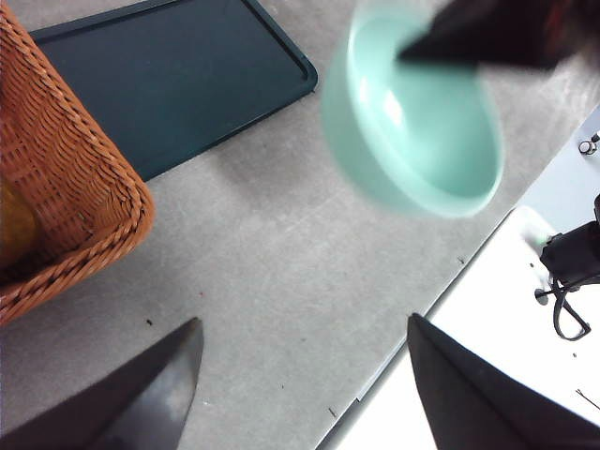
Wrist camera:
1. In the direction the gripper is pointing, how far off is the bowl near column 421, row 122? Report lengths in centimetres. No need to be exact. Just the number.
22
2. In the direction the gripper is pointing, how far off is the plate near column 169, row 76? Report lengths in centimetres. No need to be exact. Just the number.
32
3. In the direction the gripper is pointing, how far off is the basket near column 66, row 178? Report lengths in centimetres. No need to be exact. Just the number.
20
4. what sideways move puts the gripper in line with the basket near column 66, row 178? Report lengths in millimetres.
left by 176
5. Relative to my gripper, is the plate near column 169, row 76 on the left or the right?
left
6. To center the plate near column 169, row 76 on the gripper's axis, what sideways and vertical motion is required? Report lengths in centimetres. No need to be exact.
left by 13; up by 6
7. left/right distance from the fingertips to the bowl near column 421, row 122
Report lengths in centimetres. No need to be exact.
right by 8
